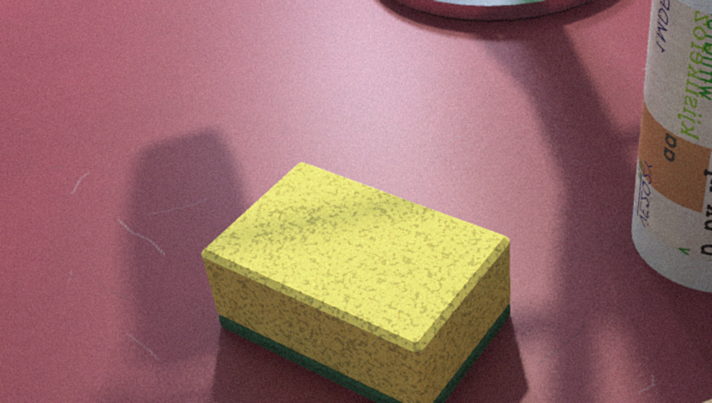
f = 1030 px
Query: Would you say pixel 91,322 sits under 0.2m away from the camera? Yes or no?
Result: No.
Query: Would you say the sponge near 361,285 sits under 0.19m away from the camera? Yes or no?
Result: No.
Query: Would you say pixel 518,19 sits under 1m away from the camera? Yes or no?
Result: Yes.
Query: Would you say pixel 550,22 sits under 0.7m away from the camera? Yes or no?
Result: Yes.
